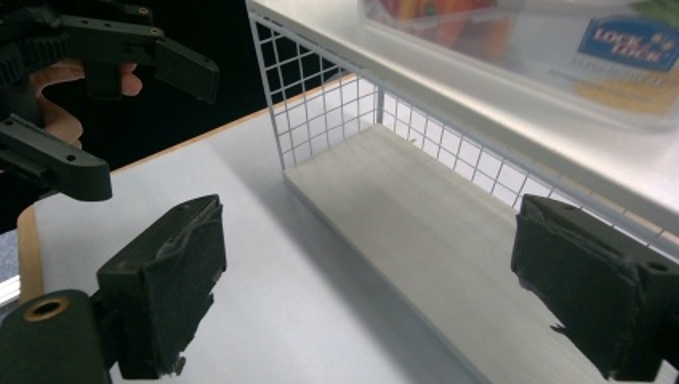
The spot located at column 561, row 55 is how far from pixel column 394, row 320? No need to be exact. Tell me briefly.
Close to 23cm.
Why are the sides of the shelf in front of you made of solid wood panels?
They aren't solid wood; the sides of the shelf are an open wire grid.
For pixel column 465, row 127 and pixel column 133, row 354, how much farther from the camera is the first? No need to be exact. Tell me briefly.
Approximately 10cm.
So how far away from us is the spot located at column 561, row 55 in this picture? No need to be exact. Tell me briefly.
Estimated at 14cm.
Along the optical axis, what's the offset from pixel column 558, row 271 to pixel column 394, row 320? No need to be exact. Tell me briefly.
Just about 22cm.
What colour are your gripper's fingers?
Black
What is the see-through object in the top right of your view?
A clear plastic container
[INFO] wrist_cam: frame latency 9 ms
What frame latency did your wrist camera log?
The wrist camera logged a frame latency of 9 ms.
